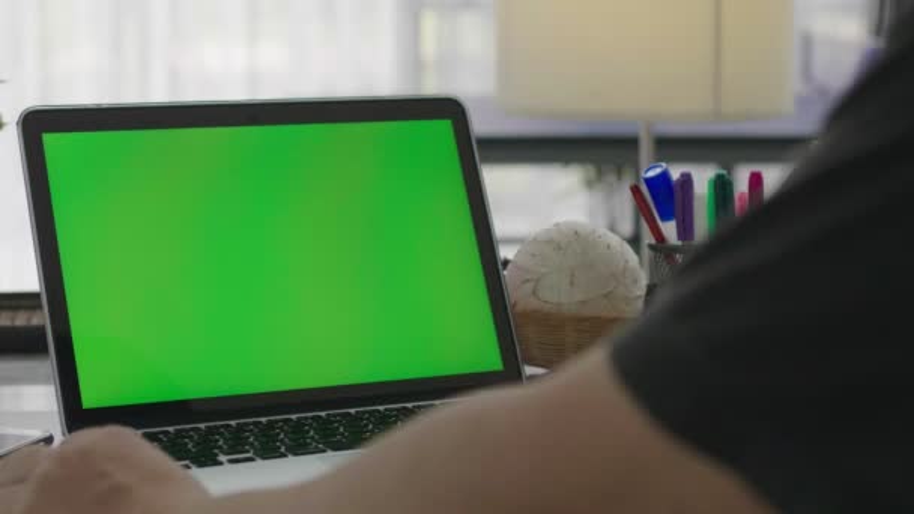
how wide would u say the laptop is 0.3 meters
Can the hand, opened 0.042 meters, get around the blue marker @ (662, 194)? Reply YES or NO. YES
